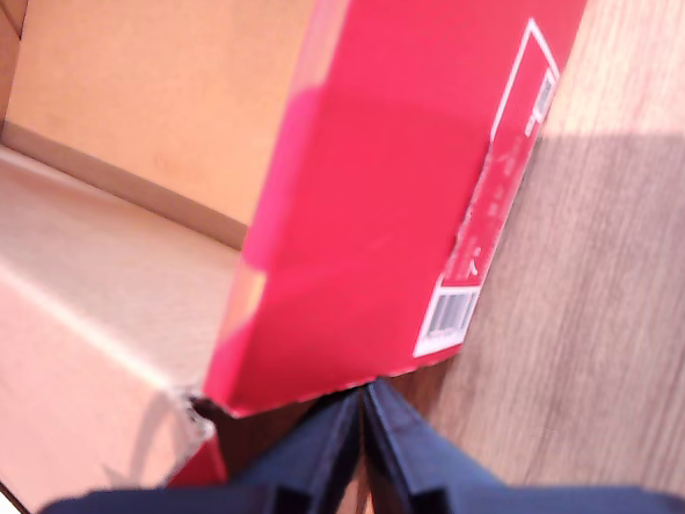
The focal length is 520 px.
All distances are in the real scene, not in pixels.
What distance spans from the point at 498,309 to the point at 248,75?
0.133 metres

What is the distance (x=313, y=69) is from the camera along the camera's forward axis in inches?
3.02

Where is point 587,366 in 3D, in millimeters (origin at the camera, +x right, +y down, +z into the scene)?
(72, 32, 155)

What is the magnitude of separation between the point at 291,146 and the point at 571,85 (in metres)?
0.120

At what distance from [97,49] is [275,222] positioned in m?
0.243

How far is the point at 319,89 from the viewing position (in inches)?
3.02

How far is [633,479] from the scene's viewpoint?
0.146m

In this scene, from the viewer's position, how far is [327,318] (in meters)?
0.096

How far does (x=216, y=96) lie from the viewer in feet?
0.730

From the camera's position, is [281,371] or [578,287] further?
[578,287]

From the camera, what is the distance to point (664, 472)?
142 millimetres

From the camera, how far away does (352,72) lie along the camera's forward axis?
0.080 m

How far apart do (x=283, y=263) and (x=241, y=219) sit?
0.134 meters

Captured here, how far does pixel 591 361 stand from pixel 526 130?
7.0cm

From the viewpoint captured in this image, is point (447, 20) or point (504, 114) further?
point (504, 114)

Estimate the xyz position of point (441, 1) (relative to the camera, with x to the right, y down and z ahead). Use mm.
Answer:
(17, -44, 91)

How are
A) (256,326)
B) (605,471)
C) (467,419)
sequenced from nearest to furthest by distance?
(256,326) → (605,471) → (467,419)

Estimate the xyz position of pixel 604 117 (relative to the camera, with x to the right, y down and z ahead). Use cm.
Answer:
(7.7, -4.1, 15.7)

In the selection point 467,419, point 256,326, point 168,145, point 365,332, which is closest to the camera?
point 256,326

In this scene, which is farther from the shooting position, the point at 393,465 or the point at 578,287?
the point at 578,287

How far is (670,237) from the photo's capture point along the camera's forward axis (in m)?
0.146

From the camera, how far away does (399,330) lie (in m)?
0.122

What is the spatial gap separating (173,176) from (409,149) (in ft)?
0.533
